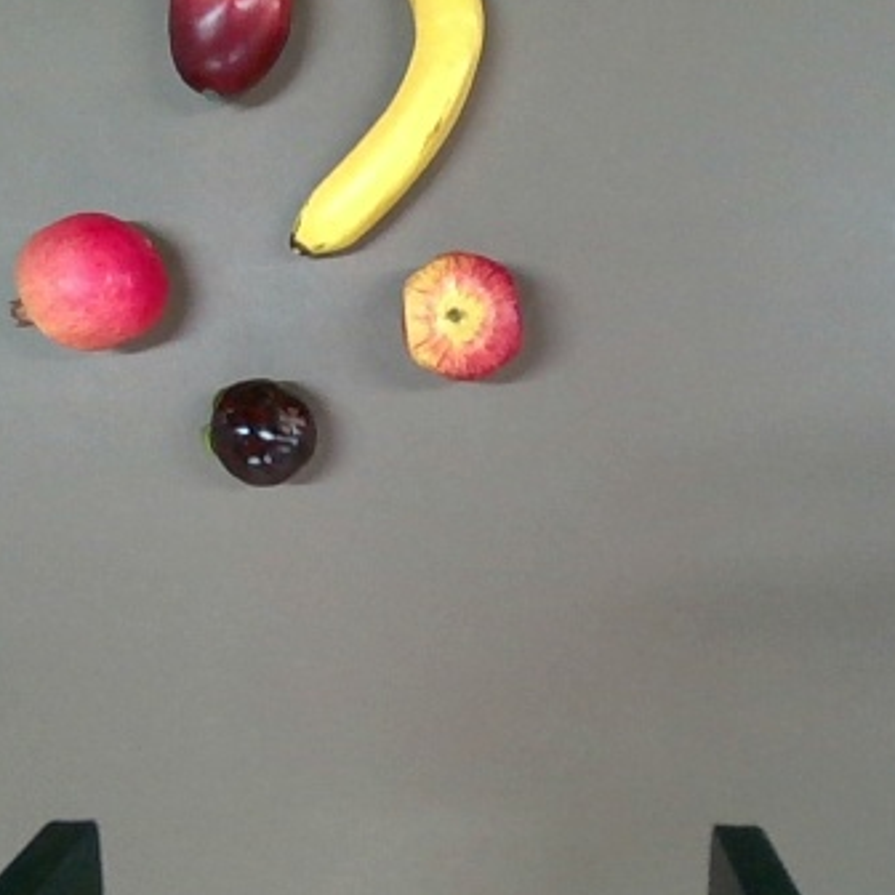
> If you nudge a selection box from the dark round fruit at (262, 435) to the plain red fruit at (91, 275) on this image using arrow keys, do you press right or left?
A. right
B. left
B
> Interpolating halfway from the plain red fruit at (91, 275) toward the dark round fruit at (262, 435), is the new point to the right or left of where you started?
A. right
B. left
A
